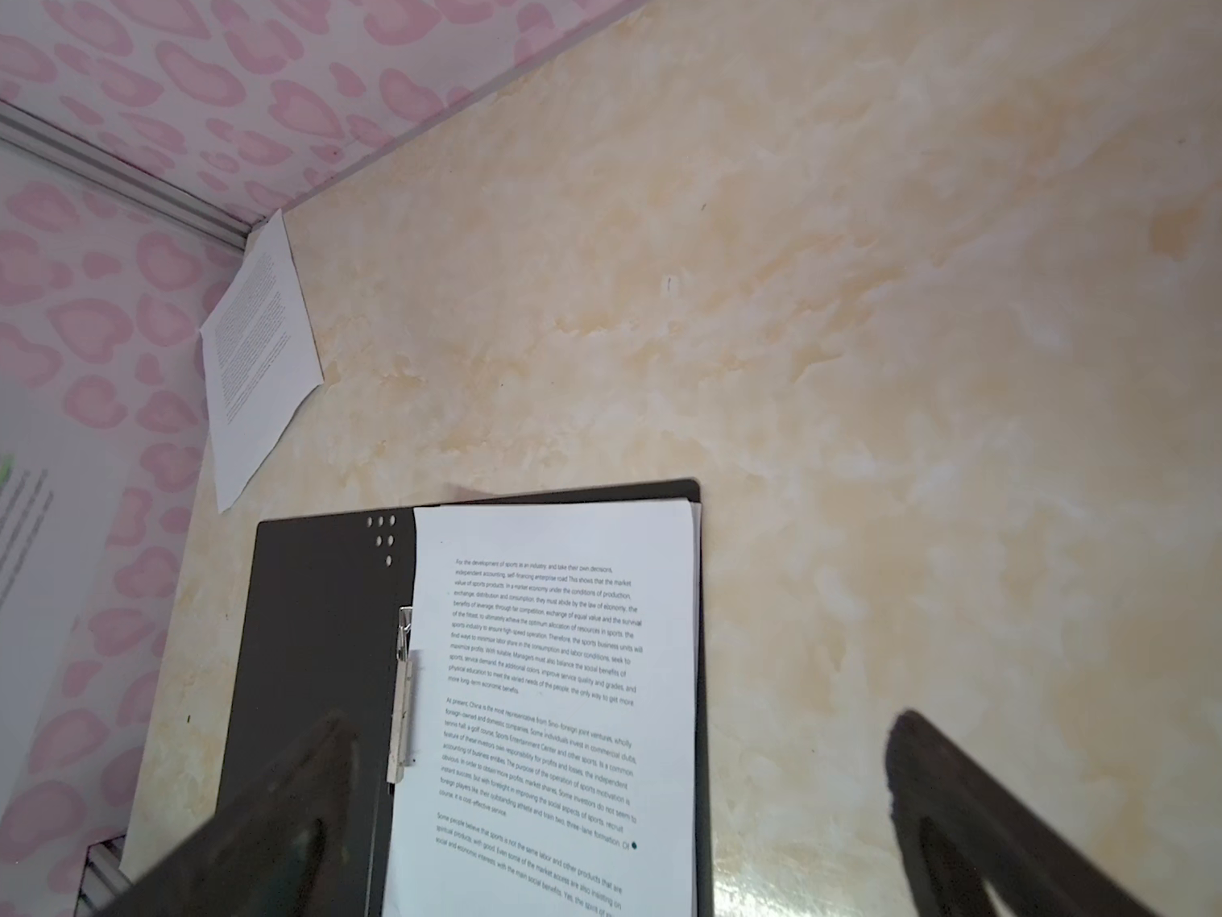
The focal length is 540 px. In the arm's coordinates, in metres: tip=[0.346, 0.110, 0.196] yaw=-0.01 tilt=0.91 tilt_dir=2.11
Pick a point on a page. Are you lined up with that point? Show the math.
Page: pixel (543, 818)
Where the gripper would land if lowered straight down: (840, 653)
Offset right in the picture ≈ -0.167 m
Offset up in the picture ≈ -0.088 m
Picture right, in the arm's axes = (cos(yaw), sin(yaw)) = (cos(-0.01), sin(-0.01)) = (1.000, -0.010)
Picture up, in the arm's axes = (-sin(yaw), cos(yaw)) = (0.010, 1.000)
Move = offset right * picture right + offset up * picture up = -0.167 * (1.000, -0.010) + (-0.088) * (0.010, 1.000) = (-0.168, -0.086) m
New position = tip + move = (0.346, 0.110) + (-0.168, -0.086) = (0.178, 0.024) m
Distance to move = sqrt((-0.168)^2 + (-0.086)^2) = 0.189 m
Lined up (within 0.02 m)? 0.189 >= 0.02, so no
